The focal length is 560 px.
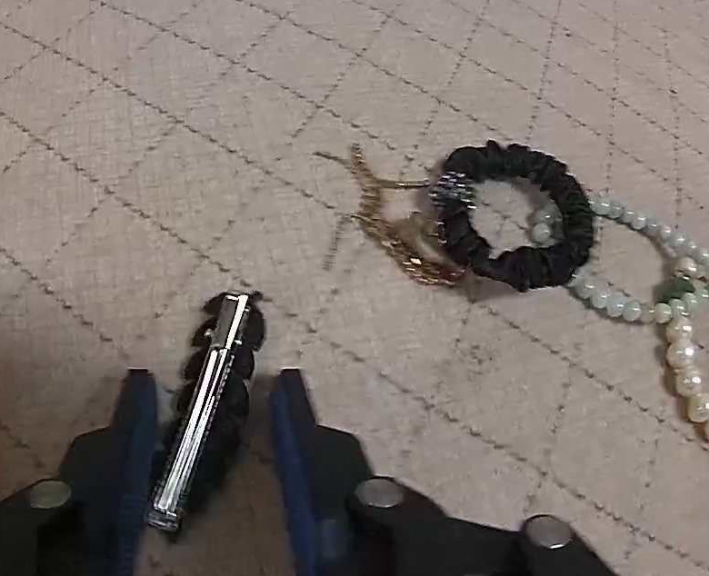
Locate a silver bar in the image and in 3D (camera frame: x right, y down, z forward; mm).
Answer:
(207, 409), at (-31, 26, 116)

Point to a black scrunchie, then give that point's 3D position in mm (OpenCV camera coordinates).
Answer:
(520, 217), at (54, -21, 173)

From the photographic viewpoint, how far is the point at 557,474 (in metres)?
0.13

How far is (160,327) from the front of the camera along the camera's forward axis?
0.13 m

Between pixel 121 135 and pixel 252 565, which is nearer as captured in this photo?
pixel 252 565

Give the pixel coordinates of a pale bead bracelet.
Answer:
[621, 272]

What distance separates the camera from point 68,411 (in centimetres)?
11.6

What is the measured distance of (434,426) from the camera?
134 mm

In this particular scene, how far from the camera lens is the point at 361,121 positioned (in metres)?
0.18

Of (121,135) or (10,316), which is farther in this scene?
(121,135)

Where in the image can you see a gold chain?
(402, 239)

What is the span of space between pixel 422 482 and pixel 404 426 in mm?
14

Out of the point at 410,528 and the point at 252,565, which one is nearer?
the point at 410,528

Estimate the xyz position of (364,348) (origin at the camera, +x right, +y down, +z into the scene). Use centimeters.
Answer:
(0.3, 1.5, 14.0)

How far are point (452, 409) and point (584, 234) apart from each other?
67 mm

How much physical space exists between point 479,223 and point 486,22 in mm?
116

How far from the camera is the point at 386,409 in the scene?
0.438ft

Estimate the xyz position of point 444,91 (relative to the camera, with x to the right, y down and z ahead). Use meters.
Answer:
(0.036, -0.071, 0.196)

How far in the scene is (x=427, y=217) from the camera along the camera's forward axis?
0.538 ft

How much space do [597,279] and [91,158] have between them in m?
0.16

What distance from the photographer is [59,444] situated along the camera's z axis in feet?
0.37

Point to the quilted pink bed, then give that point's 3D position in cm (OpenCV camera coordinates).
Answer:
(128, 72), at (-7.6, -7.6, 17.3)
